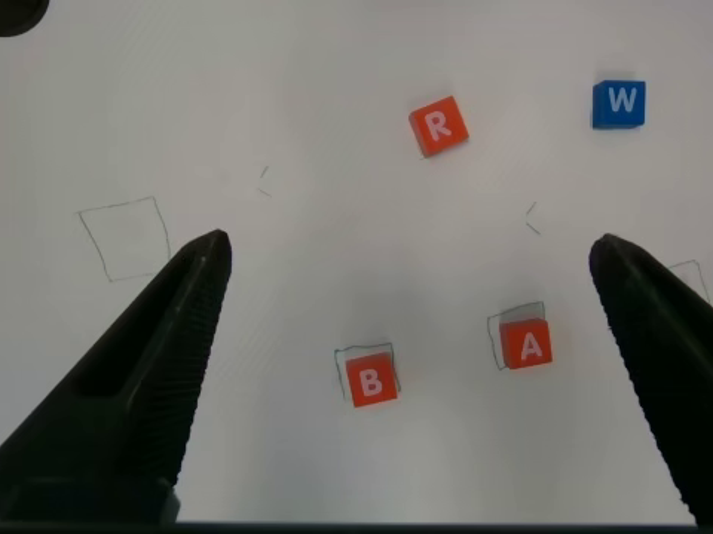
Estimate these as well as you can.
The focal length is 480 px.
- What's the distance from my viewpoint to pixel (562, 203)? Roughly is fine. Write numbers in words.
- thirteen inches
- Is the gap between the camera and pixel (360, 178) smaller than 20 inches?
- yes
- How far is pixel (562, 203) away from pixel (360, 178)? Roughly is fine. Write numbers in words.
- six inches
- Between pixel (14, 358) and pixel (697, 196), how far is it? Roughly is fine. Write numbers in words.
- nineteen inches
